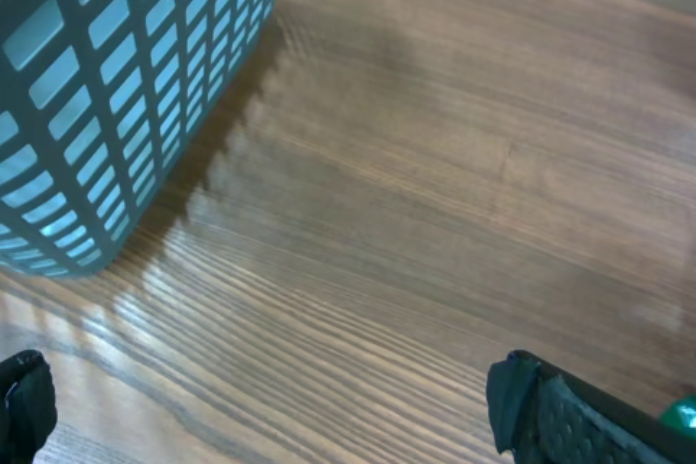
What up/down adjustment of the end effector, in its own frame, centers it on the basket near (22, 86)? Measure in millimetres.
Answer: up 39 mm
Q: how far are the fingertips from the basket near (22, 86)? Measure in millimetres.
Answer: ~138 mm
